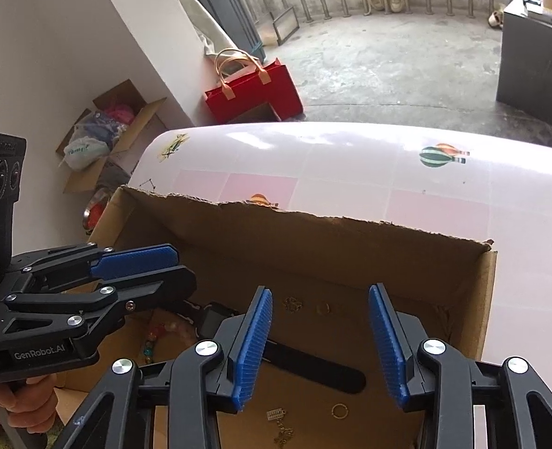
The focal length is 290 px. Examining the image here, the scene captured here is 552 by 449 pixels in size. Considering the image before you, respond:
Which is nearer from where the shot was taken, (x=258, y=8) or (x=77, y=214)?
(x=77, y=214)

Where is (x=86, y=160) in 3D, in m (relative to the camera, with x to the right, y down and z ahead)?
(-0.768, -0.246, 0.940)

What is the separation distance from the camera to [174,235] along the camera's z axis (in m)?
0.307

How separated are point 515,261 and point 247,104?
3.479ft

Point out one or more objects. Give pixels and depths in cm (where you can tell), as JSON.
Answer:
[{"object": "open carton", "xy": [105, 133], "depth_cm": 92.8}, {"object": "pink patterned table", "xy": [547, 244], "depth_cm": 17.0}, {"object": "bead bracelet", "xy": [149, 344]}, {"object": "open cardboard box", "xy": [486, 288], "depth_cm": 9.6}, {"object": "gold ring", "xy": [340, 410]}, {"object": "black watch", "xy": [314, 365], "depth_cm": 20.4}]

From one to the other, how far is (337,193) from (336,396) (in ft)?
0.625

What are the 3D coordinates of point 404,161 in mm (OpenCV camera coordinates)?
(131, -66, 271)

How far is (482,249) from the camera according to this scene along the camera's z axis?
0.342 ft

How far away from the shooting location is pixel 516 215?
196 millimetres

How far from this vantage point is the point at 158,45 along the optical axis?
2.734 feet

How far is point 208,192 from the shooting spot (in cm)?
36.3

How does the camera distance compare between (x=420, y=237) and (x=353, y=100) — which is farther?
(x=353, y=100)

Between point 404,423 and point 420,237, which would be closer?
point 420,237

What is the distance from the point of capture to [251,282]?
26.7cm

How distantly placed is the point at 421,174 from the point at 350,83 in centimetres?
106.4

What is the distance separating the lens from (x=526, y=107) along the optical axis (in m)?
0.693

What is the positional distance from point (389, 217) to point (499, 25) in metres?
1.819

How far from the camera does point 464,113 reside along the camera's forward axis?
82.4 centimetres
